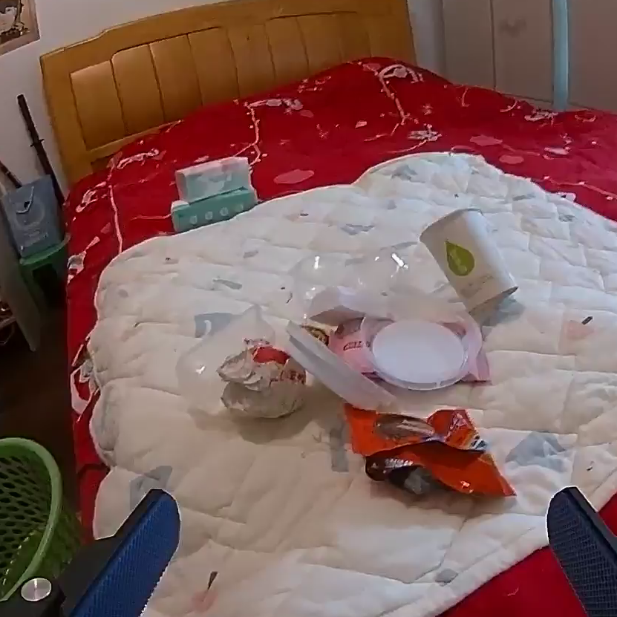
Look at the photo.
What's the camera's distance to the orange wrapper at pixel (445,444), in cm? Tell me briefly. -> Measured from the camera, the orange wrapper at pixel (445,444) is 26.7 centimetres away.
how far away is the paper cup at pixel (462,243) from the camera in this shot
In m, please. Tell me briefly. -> From the viewpoint of this photo, the paper cup at pixel (462,243) is 0.385 metres away.
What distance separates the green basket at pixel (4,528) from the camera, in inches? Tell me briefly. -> The range from the camera to the green basket at pixel (4,528) is 19.5 inches.
